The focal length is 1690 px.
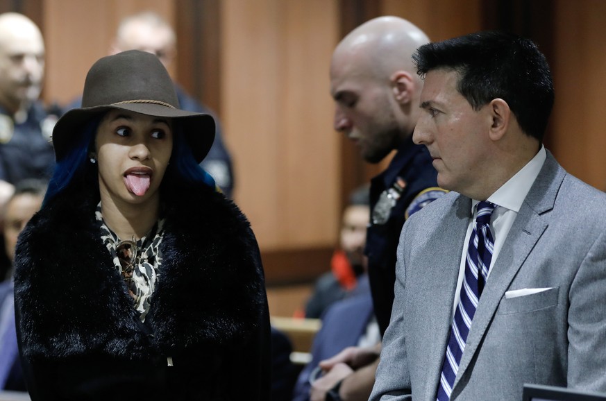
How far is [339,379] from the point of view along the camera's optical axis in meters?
4.99

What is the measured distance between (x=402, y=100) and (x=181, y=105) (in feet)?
13.5

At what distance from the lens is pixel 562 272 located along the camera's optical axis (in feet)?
9.98

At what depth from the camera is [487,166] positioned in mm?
3355

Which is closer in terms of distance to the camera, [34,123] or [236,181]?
[34,123]

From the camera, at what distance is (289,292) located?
1240cm

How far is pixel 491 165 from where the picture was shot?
11.0ft

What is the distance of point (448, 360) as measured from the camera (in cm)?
338

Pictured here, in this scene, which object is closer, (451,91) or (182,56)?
(451,91)

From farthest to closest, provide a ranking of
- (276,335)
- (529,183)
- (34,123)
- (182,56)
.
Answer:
(182,56) > (34,123) > (276,335) > (529,183)

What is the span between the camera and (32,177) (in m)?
7.96

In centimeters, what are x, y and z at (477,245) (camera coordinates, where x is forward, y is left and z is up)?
(341, -35, -9)

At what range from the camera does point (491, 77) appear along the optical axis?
131 inches

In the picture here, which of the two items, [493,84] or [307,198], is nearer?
[493,84]

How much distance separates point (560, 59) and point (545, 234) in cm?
910

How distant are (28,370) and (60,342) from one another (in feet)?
0.75

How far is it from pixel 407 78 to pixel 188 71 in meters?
6.38

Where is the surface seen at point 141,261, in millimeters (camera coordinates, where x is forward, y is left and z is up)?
(4008, 382, -146)

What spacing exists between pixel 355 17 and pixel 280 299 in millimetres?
2122

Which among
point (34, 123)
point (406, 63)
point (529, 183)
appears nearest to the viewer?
point (529, 183)

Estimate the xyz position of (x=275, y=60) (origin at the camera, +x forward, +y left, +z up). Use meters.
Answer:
(12.13, 0.20, 1.01)

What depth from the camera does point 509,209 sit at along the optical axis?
334cm

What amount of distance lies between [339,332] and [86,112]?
10.3 ft
